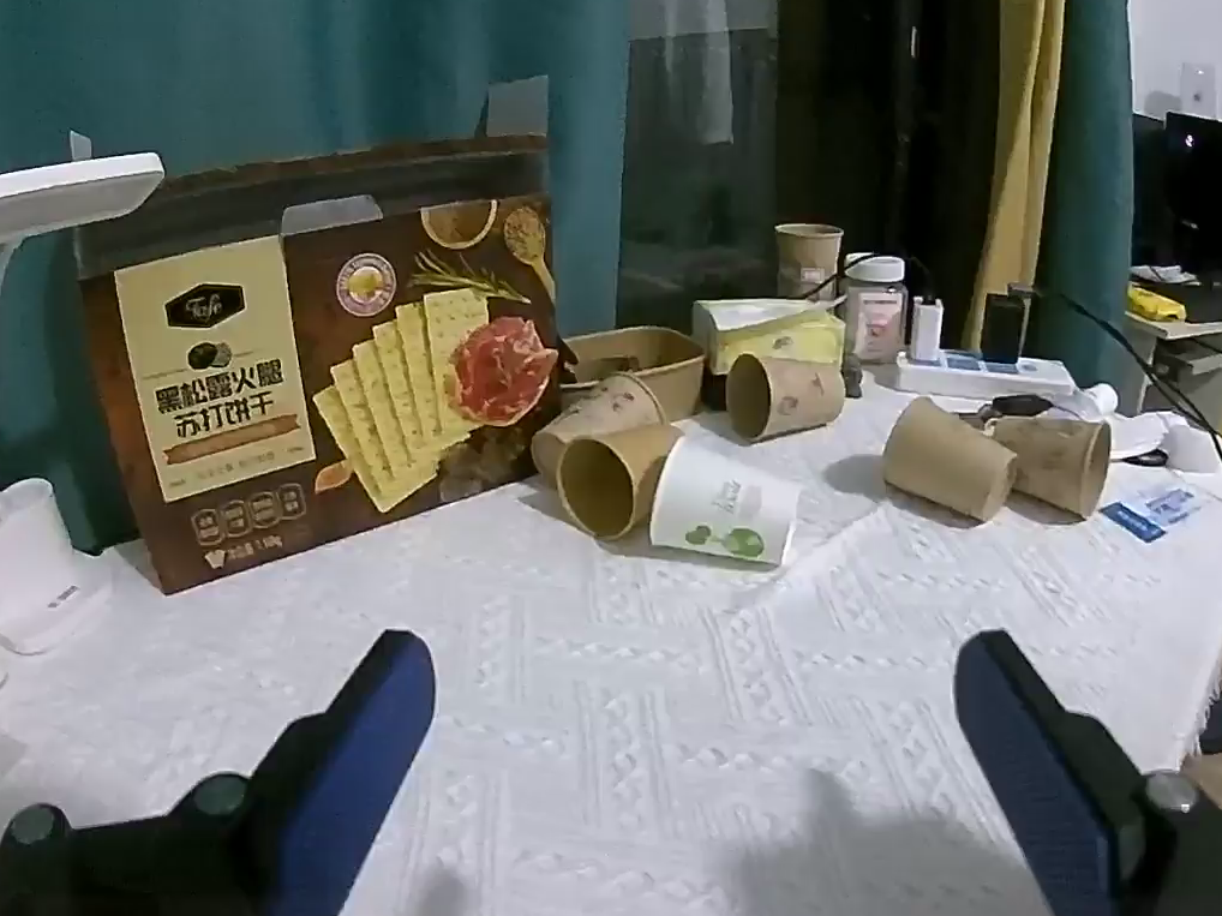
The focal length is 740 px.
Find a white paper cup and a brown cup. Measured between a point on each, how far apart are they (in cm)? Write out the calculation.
White paper cup: pixel (716, 504), depth ≈ 43.7 cm
Brown cup: pixel (942, 460), depth ≈ 49.2 cm
Gap in the image plane ≈ 16.1 cm
Depth gap = 49.2 − 43.7 = 5.5 cm
Total distance = √(gap in the image plane² + depth gap²) = √(16.1² + 5.5²) = 17.0 cm
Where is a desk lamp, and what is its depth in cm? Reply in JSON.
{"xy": [96, 190], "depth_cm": 25.5}
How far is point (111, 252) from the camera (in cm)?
31.5
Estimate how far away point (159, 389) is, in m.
0.36
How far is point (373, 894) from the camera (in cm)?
23.2
